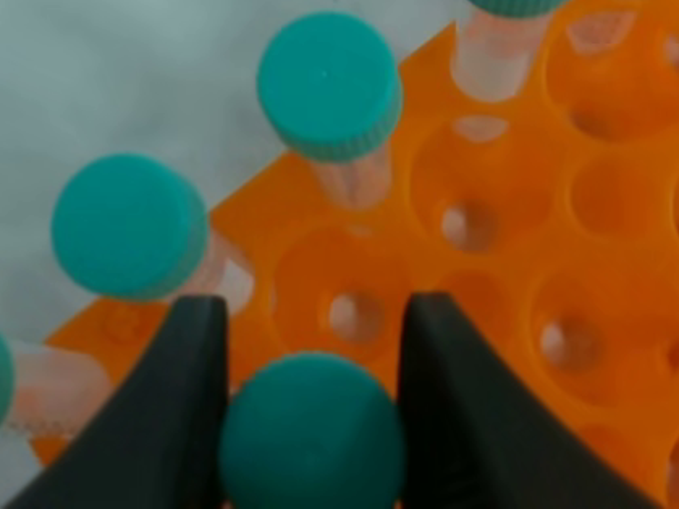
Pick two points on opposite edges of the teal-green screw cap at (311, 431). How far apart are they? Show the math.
True size ≈ 1.8 cm
Opposite edges: (222, 431), (401, 431)
Size in pixels = 401 - 222 = 179 px
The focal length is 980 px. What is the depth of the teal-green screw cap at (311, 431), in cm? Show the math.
Depth = focal length * true size / size in pixels = 980 * 1.8 / 179 = 9.9 cm
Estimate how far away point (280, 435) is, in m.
0.097
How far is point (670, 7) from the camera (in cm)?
20.5
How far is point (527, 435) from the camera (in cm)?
8.1
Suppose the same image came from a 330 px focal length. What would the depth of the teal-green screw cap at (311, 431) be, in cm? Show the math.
Depth = focal length * true size / size in pixels = 330 * 1.8 / 179 = 3.3 cm
